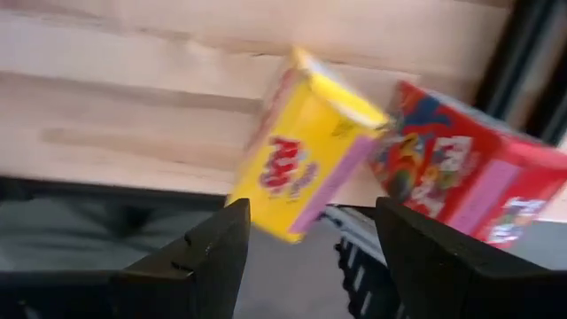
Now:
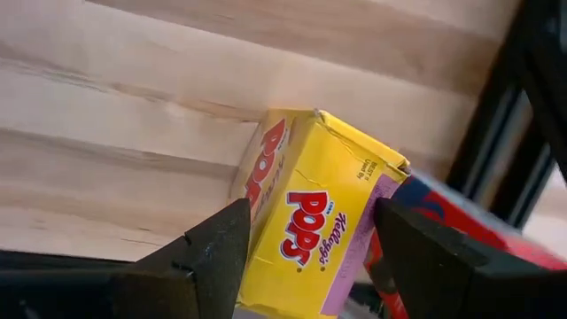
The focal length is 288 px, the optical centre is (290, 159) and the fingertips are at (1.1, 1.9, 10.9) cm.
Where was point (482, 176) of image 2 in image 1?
[510, 91]
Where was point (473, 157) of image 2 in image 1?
[499, 72]
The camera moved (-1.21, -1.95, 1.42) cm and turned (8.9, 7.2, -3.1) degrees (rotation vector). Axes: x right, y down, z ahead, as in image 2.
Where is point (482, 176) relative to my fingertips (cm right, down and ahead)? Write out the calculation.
Match in image 1: (510, 91)
Lens distortion: small
Corrected for the turn = (510, 91) rotated by (-8.9, -7.2, 3.1) degrees = (456, 150)
Shift in x = 456 − 482 = -26 px
Pixels from centre = 456 − 290 = 166 px
Depth = (focal length × move right − pixels from centre × move ahead) / shift = (288 × (-1.21) − 166 × 1.42) / (-26) = (-348.48 − 235.72) / (-26) = -584.2 / (-26) = 22.5 cm
Right of the camera ≈ 15.2 cm
Down from the camera ≈ 1.3 cm
Offset = (right, down, depth) − fingertips = (15.2, 1.3, 22.5) − (1.1, 1.9, 10.9) = (14.1, -0.6, 11.6) cm
Would closing now pinch that exact spot? no
